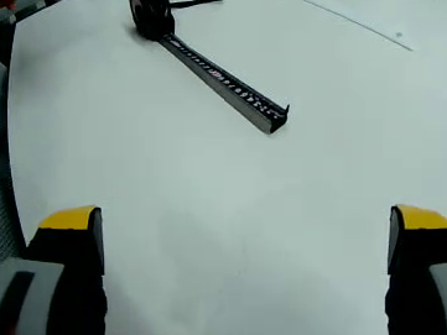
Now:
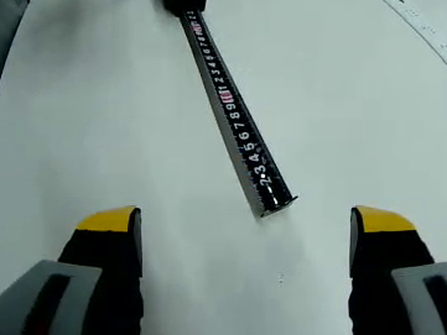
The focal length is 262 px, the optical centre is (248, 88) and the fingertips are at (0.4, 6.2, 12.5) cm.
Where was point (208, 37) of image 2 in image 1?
[191, 50]
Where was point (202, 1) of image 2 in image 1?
[172, 27]
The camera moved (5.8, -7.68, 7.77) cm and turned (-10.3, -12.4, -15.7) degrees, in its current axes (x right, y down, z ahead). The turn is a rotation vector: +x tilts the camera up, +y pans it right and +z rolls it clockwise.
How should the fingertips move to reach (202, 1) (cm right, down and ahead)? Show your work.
Match in image 1: (172, 27)
Lens distortion: small
Corrected for the turn = (172, 27) rotated by (10.3, 12.4, 15.7) degrees = (253, -34)
Disparity in x = 253 − 202 = 51 px
Pixels from centre = 253 − 248 = 5 px
Depth = (focal length × move right − pixels from centre × move ahead) / disparity = (262 × 5.8 − 5 × 7.77) / 51 = (1519.6 − 38.85) / 51 = 1480.75 / 51 = 29.0 cm
Right of the camera ≈ -5.3 cm
Down from the camera ≈ -10.0 cm
From the fingertips = (right, down, depth) − fingertips = (-5.3, -10.0, 29.0) − (0.4, 6.2, 12.5) = (-5.7, -16.2, 16.5) cm
Between the fingers? no
